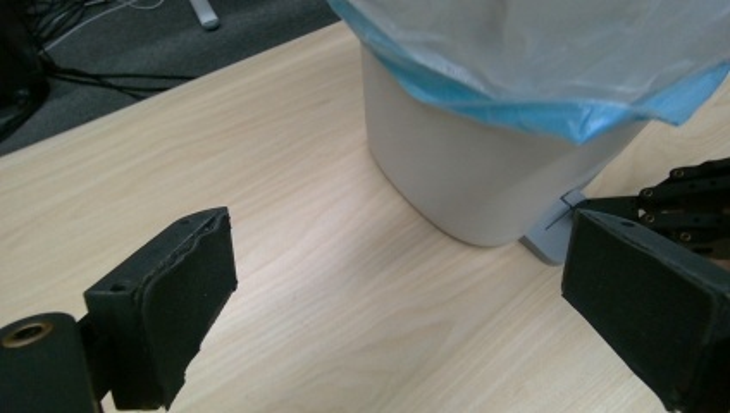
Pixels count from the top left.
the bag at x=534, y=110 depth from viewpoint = 14.9 cm
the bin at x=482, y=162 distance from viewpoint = 21.5 cm
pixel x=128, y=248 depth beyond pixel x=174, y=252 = 23.3 cm
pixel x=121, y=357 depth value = 6.2 cm
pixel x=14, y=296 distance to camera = 28.7 cm
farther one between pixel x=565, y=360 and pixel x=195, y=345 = pixel x=565, y=360
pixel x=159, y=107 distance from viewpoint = 39.3 cm
